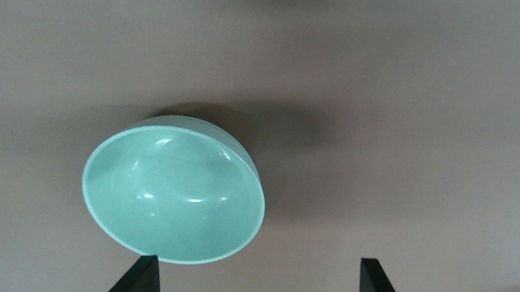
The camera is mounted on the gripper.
To be in line with the green bowl at (172,187), the fingertips should slide 0.09 metres left.
